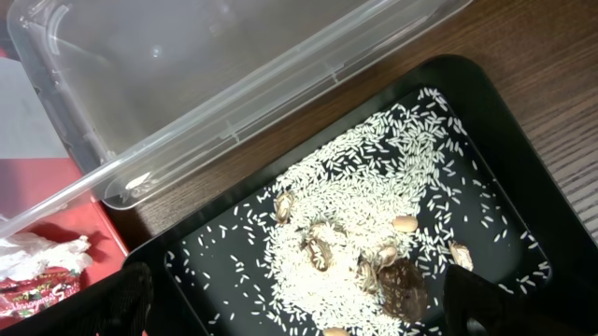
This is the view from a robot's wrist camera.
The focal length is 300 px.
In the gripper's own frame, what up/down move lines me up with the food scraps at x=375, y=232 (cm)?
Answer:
Move the gripper 6.4 cm down.
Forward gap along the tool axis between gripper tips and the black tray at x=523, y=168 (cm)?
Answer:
Close to 9.8 cm.
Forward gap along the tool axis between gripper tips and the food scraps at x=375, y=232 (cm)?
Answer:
Close to 11.0 cm.
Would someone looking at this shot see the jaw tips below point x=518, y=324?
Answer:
No.
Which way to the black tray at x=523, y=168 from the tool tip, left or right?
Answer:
Confirmed: right.
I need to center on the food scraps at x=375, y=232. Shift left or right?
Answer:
Right.
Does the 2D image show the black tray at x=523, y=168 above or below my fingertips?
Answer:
The black tray at x=523, y=168 appears above the fingertips in the 2D image.
